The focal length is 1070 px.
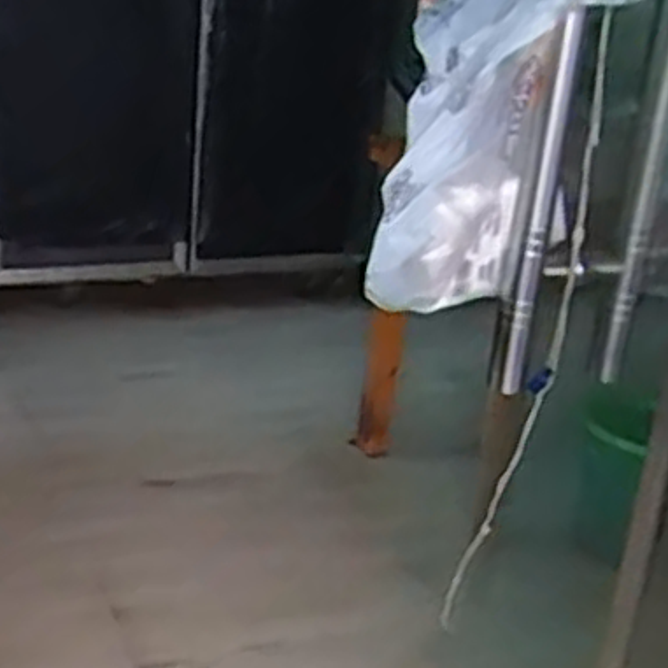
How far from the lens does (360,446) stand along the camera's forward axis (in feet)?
7.980

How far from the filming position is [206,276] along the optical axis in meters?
2.904

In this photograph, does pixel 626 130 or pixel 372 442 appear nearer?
pixel 626 130

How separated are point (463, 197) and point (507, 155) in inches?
1.92

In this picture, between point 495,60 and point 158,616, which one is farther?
point 158,616

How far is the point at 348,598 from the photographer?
193.9 centimetres

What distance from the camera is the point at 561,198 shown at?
952mm

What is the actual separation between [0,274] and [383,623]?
1.438 m

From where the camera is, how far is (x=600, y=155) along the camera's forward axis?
0.963 m

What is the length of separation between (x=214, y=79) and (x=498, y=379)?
74.99 inches

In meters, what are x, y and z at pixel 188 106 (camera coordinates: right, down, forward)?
(-0.366, -0.573, 2.692)

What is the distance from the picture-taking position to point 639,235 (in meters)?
0.984

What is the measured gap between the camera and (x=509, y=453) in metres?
1.102

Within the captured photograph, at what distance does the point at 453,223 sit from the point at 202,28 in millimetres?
1896

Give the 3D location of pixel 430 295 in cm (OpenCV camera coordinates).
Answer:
(8.0, -3.2, 89.4)

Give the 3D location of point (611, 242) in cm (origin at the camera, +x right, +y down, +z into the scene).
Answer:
(26.7, -8.8, 104.7)

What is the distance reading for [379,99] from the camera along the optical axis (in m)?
2.903

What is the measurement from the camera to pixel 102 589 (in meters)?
1.828

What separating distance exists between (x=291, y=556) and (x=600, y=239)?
3.855 feet

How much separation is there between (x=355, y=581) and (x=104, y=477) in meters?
0.638

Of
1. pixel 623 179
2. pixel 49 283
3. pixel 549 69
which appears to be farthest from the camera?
pixel 49 283

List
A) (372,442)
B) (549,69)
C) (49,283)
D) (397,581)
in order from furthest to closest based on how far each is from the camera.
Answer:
(49,283) > (372,442) > (397,581) > (549,69)
